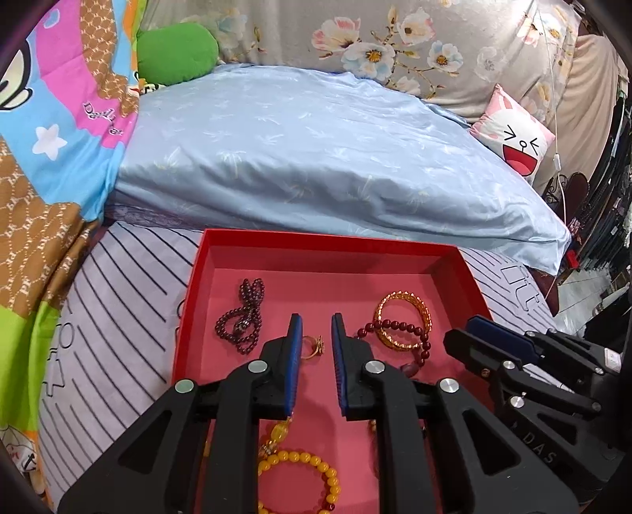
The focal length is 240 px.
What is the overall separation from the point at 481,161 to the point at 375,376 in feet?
2.446

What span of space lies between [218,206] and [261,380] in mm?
275

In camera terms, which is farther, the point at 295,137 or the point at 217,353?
the point at 295,137

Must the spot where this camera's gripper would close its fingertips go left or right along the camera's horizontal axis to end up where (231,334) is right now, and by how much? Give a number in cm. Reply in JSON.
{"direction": "left", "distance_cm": 6.4}

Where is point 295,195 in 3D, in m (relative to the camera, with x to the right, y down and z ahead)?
(-0.027, -0.080, 0.310)

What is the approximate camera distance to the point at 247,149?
11.28 inches

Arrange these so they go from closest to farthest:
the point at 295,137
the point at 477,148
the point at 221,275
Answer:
the point at 221,275
the point at 295,137
the point at 477,148

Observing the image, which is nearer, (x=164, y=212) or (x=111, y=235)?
(x=111, y=235)

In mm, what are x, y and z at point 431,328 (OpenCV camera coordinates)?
(110, 68, 207)

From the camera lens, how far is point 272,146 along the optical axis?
30.4cm

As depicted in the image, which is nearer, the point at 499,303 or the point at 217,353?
the point at 217,353

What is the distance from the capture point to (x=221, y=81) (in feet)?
1.835

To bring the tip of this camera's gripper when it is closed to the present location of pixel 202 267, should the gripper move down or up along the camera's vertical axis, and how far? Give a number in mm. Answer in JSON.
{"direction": "up", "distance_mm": 27}

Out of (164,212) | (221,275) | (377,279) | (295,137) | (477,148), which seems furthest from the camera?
(477,148)

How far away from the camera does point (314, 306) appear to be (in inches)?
8.03

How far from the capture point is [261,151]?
0.289 metres

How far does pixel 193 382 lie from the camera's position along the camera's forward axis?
0.066m

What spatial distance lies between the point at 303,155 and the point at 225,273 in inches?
7.42

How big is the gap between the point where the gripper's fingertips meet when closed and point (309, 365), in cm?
6.1

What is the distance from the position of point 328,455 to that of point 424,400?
0.367 feet

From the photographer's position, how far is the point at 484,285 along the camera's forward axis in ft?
0.851

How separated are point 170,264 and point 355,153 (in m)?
0.293

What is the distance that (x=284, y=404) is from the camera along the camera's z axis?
0.212ft

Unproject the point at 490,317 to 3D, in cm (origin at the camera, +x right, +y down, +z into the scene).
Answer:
(15.1, 5.2, 16.6)

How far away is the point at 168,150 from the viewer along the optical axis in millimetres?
259

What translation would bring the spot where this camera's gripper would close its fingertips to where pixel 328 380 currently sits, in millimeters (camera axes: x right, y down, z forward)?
(10, 57, 34)

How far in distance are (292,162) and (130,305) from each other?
24.0cm
